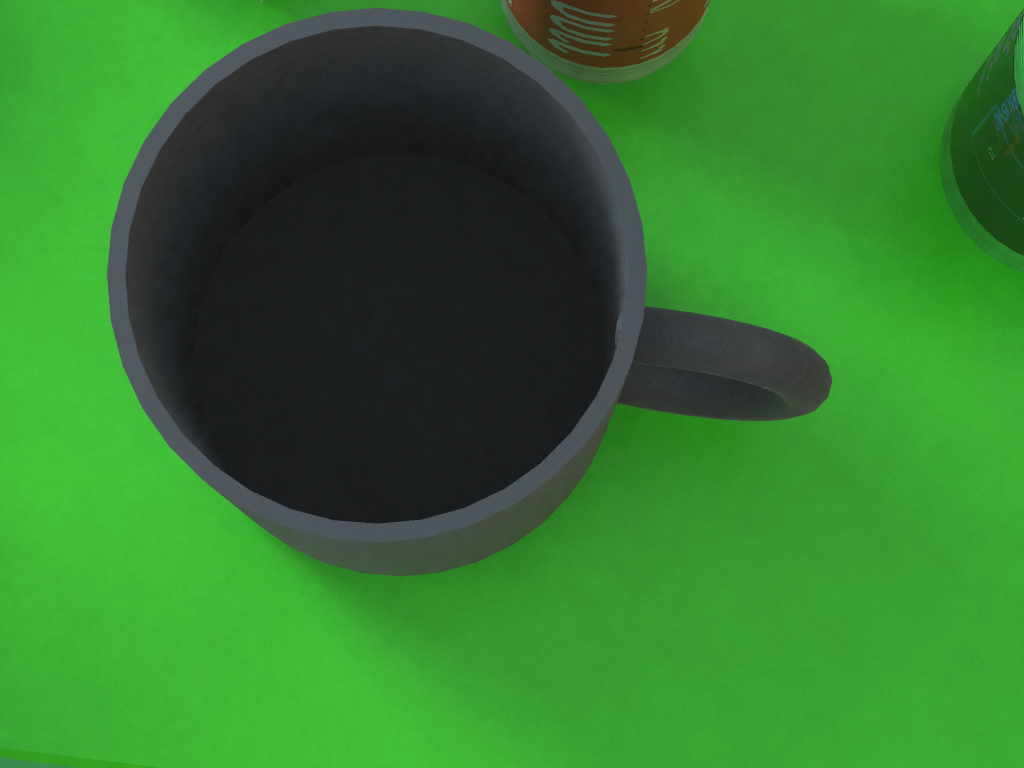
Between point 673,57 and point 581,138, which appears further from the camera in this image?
point 673,57

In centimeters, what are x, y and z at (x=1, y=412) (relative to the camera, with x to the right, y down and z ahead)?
(-10.3, 0.6, 59.2)

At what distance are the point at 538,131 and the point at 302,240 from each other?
86mm

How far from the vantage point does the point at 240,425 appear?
1.928ft

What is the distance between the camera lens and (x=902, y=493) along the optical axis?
23.26 inches

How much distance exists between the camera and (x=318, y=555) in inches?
21.92

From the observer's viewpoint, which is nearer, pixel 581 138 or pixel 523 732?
pixel 581 138

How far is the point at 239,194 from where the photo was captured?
0.566 m

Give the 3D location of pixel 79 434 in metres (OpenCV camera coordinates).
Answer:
(-0.087, 0.010, 0.591)

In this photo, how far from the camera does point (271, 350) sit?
1.934 ft

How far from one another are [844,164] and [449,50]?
130mm

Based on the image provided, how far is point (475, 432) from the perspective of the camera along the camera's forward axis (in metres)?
0.588

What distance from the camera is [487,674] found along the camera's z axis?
586mm

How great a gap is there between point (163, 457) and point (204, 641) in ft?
0.124

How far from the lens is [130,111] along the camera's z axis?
1.965 ft

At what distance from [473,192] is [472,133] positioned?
1.37 inches

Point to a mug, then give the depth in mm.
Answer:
(404, 293), 591 mm
